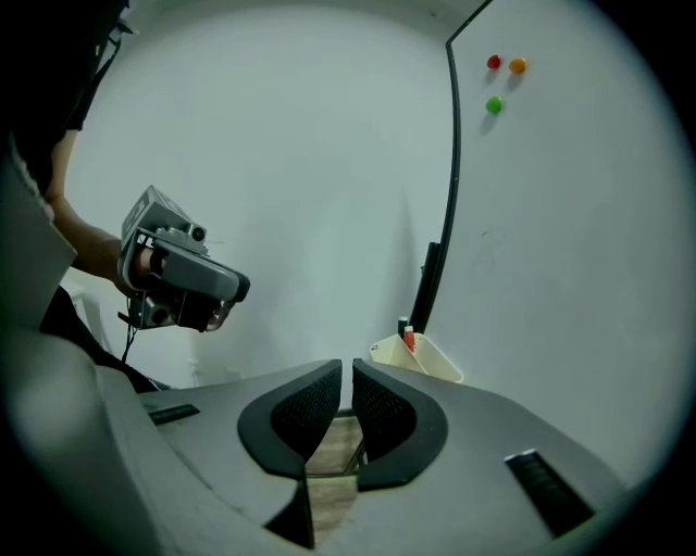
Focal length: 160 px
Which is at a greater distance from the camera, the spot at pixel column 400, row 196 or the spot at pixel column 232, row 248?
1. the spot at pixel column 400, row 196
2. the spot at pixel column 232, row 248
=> 1. the spot at pixel column 400, row 196
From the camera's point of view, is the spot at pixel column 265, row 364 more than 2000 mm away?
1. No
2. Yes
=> 1. No
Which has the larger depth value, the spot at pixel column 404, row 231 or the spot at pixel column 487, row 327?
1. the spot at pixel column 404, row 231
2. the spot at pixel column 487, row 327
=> 1. the spot at pixel column 404, row 231
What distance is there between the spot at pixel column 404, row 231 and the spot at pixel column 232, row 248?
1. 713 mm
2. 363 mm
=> 1. 713 mm
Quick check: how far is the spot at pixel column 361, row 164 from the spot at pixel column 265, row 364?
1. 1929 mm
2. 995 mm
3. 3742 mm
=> 2. 995 mm
